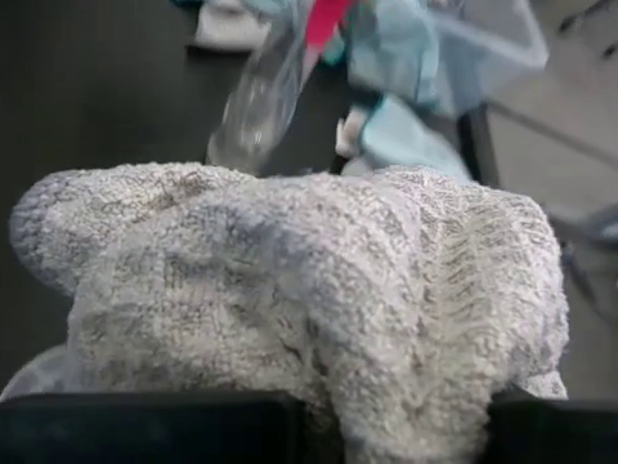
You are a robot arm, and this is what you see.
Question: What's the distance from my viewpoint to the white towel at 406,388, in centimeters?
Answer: 6.1

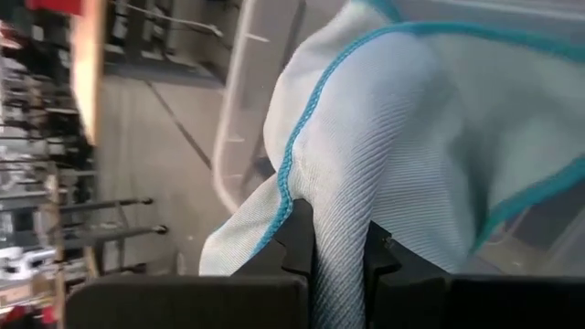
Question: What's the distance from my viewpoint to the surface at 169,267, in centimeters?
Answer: 322.3

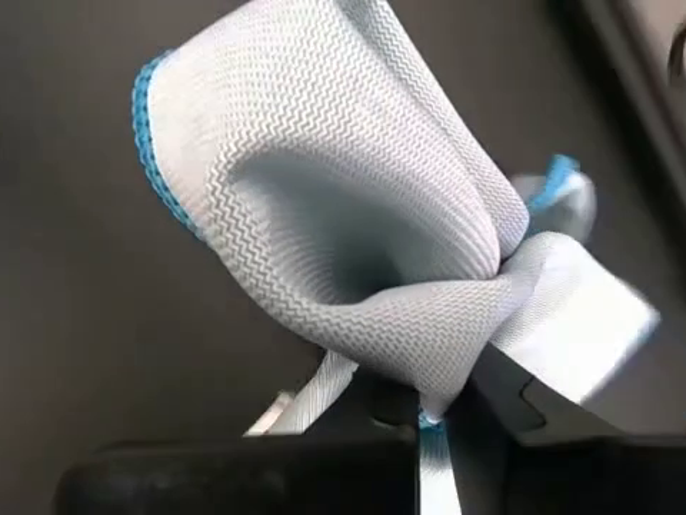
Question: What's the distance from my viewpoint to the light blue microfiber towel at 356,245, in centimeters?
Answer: 9.0

